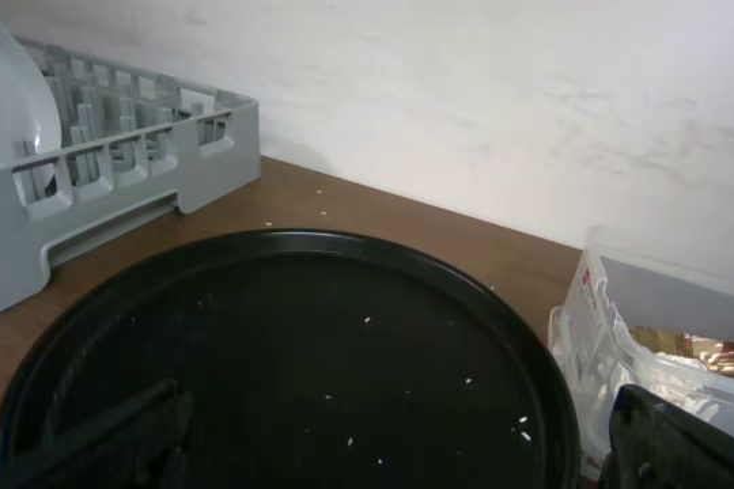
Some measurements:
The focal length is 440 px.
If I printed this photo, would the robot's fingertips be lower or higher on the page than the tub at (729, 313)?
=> lower
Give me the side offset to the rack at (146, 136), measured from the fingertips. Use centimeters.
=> 23.9 left
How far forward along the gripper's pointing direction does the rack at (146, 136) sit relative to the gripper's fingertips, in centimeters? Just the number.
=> 34.1
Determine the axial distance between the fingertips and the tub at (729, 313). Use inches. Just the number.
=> 10.4
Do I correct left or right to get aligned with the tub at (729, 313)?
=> right
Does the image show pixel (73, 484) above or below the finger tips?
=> below
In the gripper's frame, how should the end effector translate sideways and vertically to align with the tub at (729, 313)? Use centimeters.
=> 29.7 right / 15.0 down
